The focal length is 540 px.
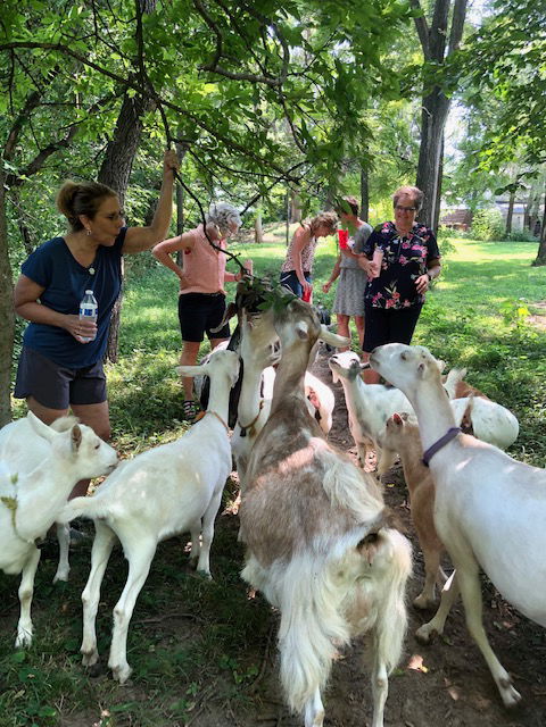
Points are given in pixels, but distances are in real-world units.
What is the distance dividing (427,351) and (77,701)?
278 centimetres

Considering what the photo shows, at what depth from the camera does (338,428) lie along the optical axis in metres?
6.30

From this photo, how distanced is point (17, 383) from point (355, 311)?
426cm

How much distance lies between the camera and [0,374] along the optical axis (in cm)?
375

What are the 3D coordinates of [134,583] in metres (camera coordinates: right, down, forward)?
(-0.72, 1.15, 2.80)

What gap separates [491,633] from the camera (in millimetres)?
3305

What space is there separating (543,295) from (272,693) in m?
14.0

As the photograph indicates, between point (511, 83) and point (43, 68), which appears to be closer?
point (43, 68)

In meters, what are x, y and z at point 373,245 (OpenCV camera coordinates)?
(1.05, -1.23, 5.62)

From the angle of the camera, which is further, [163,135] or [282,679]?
[163,135]

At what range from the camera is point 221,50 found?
3064mm

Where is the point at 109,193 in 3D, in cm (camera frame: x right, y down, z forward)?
(-107, -112, 354)

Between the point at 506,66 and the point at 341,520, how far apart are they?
5.89m

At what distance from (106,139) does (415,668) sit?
742 centimetres

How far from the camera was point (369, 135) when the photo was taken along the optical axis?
2717 mm

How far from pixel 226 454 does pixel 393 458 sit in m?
1.63

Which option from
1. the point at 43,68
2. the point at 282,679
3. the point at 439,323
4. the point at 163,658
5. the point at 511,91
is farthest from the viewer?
the point at 439,323

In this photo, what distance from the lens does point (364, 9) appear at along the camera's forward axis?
7.29 ft

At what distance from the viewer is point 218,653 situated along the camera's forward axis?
295cm

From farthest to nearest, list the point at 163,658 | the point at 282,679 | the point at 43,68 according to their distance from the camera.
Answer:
the point at 43,68 > the point at 163,658 > the point at 282,679

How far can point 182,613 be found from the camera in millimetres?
3258

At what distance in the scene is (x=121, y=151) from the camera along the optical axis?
6953mm
